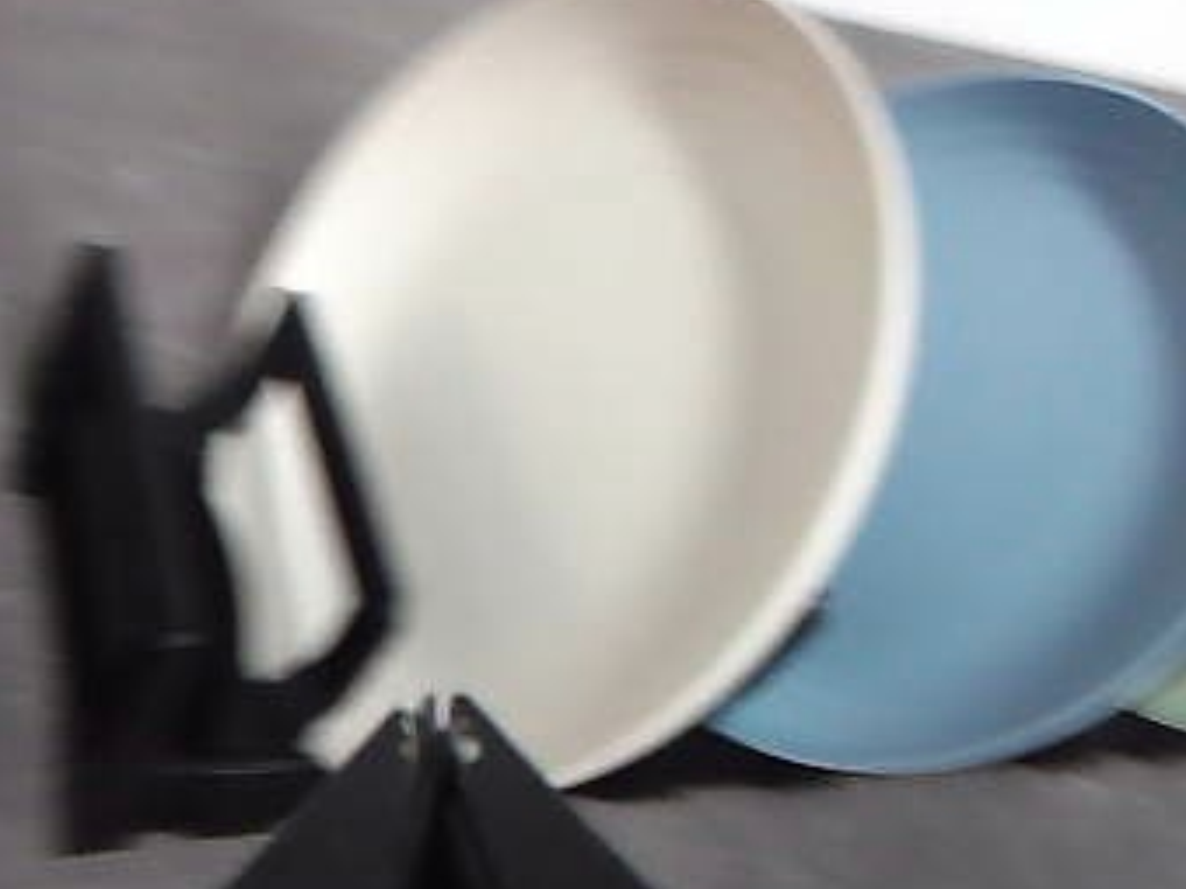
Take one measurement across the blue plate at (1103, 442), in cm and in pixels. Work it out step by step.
Actual size ≈ 17.7 cm
Edges: (962, 763), (1147, 103)
Size in the image = √((1147 - 962)² + (763 - 103)²) = 685 px
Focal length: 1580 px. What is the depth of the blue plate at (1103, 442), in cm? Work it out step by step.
Depth = focal length × actual size / size in the image = 1580 × 17.7 / 685 = 40.8 cm
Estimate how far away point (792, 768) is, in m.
0.470
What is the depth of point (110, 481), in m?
0.348
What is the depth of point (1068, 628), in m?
0.396
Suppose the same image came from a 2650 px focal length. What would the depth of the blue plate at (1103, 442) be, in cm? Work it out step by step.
Depth = focal length × actual size / size in the image = 2650 × 17.7 / 685 = 68.5 cm
